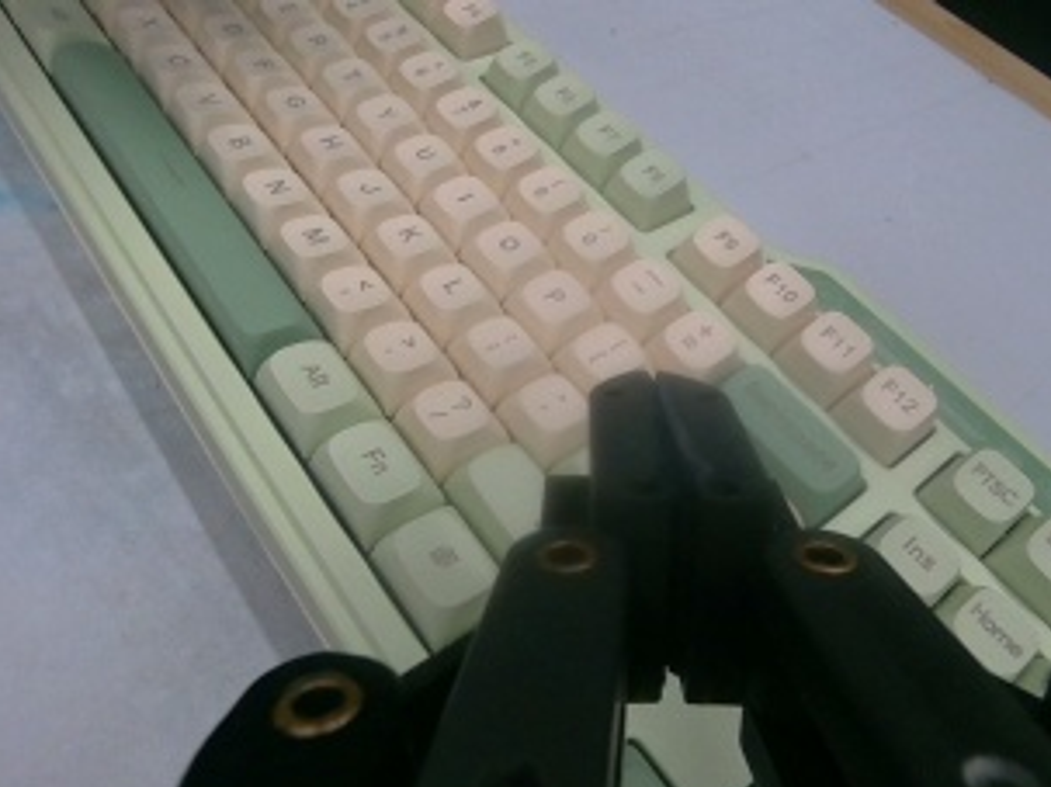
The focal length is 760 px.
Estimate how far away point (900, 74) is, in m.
0.353
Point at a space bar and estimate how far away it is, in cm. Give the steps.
Location: (227, 272)
Edges: (143, 221), (207, 179)
Apparent span = √((207 - 143)² + (221 - 179)²) = 77 px
True span ≈ 1.7 cm
Depth = focal length · true span / apparent span = 760 · 1.7 / 77 = 16.8 cm
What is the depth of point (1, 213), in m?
0.194
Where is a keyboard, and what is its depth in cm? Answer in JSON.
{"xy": [407, 244], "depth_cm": 17.5}
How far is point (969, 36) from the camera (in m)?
0.422
